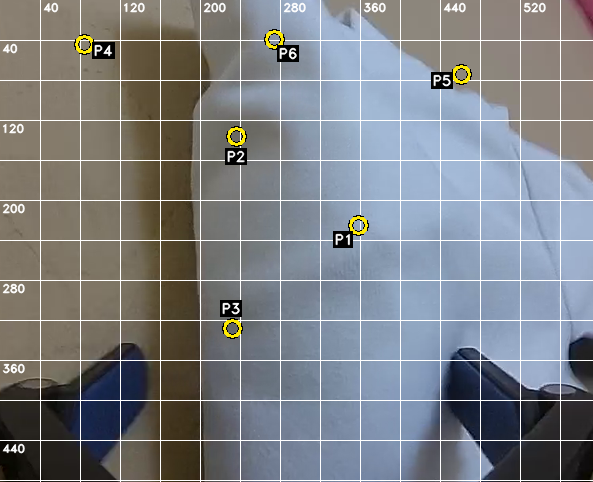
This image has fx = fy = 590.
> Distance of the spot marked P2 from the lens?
approx. 5.6 in
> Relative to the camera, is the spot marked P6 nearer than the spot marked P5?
yes
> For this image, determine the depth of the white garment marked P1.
approx. 5.2 in
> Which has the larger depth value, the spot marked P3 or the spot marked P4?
the spot marked P4
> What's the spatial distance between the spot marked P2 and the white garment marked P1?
approx. 1.5 in
